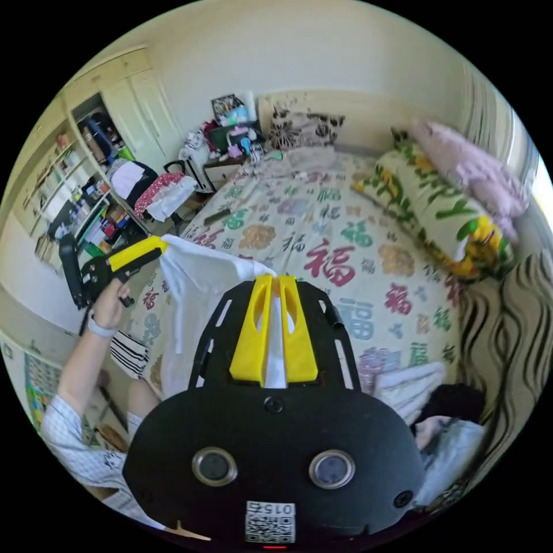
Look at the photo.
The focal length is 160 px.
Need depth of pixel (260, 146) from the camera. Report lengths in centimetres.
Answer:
121.5 centimetres.
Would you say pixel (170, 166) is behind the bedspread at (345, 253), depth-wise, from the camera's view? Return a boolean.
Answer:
true
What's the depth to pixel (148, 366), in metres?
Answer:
Close to 0.521 metres.
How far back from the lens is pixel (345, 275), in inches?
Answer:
Roughly 23.0 inches.
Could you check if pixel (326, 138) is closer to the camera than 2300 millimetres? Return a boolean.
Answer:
true
